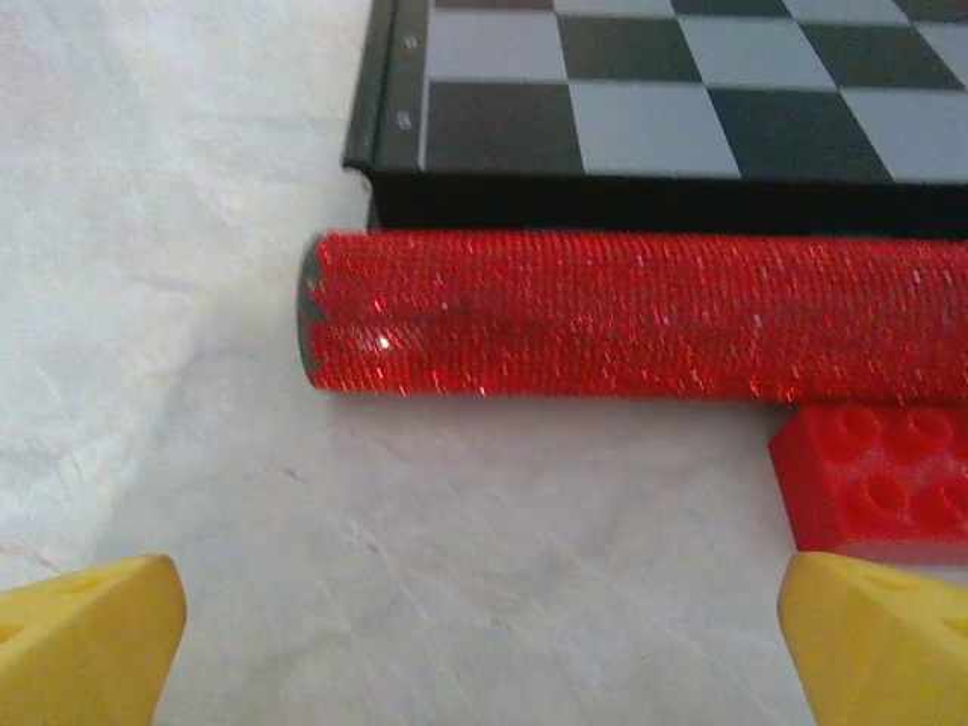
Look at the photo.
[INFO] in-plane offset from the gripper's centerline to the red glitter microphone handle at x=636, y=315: Right 3.4 centimeters / up 2.6 centimeters.
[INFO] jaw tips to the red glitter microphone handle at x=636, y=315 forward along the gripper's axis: 5.1 centimeters.
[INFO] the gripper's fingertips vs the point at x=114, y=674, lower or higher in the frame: Higher.
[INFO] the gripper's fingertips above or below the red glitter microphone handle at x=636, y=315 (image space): Below.
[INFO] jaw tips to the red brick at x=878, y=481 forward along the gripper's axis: 3.2 centimeters.
